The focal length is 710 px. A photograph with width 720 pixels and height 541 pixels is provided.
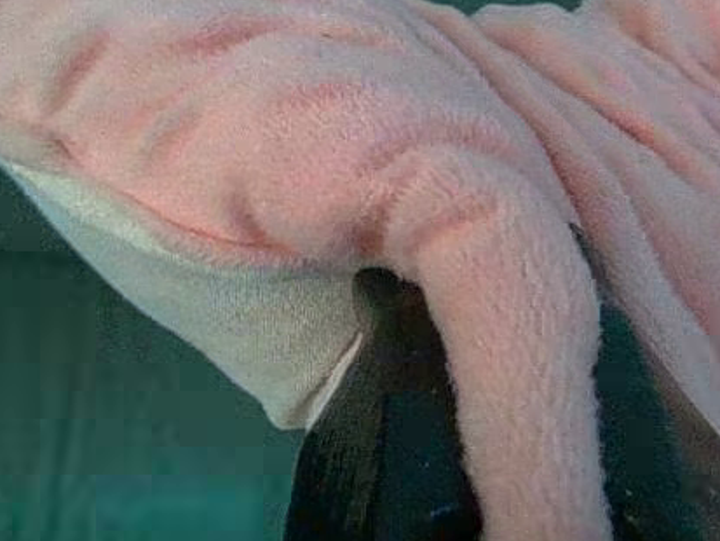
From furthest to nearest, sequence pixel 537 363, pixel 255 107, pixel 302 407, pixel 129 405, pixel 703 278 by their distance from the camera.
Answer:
pixel 129 405 > pixel 302 407 > pixel 703 278 > pixel 255 107 > pixel 537 363

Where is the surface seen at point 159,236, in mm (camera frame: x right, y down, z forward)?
(-26, -5, 96)

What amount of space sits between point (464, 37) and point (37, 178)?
0.070 meters

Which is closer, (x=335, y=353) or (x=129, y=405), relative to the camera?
(x=335, y=353)

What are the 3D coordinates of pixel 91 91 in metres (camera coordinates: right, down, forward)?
(-0.036, -0.024, 0.097)

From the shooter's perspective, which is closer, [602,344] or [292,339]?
[602,344]

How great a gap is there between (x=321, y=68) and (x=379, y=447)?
0.142 feet

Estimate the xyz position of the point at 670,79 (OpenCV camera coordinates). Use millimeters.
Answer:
(60, -37, 128)

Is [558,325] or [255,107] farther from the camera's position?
[255,107]

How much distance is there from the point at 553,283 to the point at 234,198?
41 mm

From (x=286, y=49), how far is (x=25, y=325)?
1.388 feet

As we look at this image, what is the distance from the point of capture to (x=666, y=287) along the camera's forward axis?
93 mm

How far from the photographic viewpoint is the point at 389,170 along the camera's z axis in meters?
0.070

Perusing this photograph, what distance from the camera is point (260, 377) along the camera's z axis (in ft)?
0.416

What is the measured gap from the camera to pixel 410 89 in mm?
77

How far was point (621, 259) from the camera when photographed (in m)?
0.093

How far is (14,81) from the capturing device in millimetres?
104

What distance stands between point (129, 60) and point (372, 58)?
0.107ft

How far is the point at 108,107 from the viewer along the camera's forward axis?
95mm

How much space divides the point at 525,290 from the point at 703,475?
21mm

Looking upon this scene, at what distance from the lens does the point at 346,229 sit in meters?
0.075

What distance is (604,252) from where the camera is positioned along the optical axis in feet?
0.308

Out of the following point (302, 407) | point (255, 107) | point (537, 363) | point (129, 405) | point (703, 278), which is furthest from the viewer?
point (129, 405)
